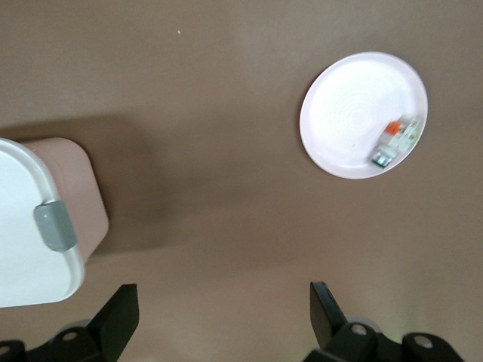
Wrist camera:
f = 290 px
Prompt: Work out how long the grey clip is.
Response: 6.7 cm

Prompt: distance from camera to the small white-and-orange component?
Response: 42.2 cm

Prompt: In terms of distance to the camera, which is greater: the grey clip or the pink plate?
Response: the pink plate

